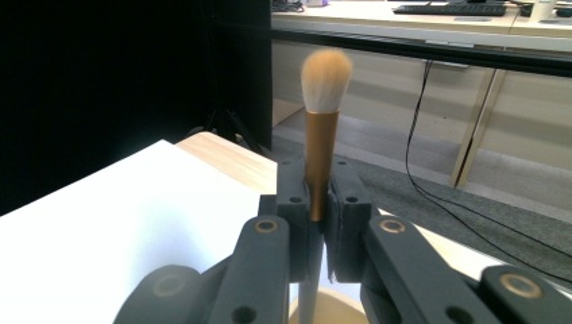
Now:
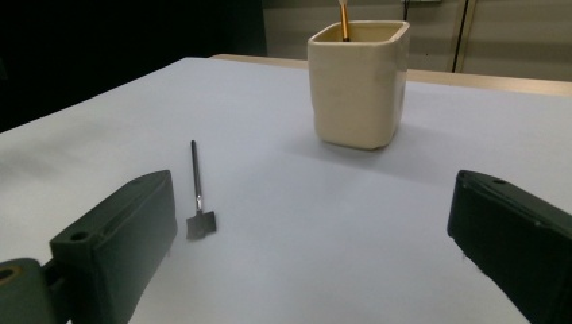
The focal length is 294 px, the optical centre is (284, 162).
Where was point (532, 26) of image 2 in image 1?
[566, 110]
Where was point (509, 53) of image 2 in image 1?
[536, 133]
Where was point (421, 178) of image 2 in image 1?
out of view
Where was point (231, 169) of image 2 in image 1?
out of view
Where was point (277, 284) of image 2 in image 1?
out of view
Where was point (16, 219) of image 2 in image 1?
out of view
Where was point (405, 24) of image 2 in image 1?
out of view
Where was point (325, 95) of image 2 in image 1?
out of view
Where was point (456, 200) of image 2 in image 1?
on the gripper
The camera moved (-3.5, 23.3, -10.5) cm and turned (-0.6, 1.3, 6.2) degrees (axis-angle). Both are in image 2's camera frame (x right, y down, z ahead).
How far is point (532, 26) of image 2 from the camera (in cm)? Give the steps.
Same point in image 1: (566, 110)
Lens distortion: small
Corrected for the turn = (566, 110) rotated by (0.6, -1.3, -6.2) degrees = (547, 79)
Parallax in y = 79 − 26 = 53 px
Pixels from centre = 79 − 162 = -83 px
Depth = (focal length × move down − pixels from centre × move ahead) / parallax = (294 × 23.3 − (-83) × (-10.5)) / 53 = (6850.2 − 871.5) / 53 = 5978.7 / 53 = 112.8 cm
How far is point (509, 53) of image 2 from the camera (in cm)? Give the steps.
Same point in image 1: (536, 133)
Lens distortion: small
Corrected for the turn = (536, 133) rotated by (0.6, -1.3, -6.2) degrees = (520, 104)
Parallax in y = 104 − 53 = 51 px
Pixels from centre = 104 − 162 = -58 px
Depth = (focal length × move down − pixels from centre × move ahead) / parallax = (294 × 23.3 − (-58) × (-10.5)) / 51 = (6850.2 − 609) / 51 = 6241.2 / 51 = 122.4 cm
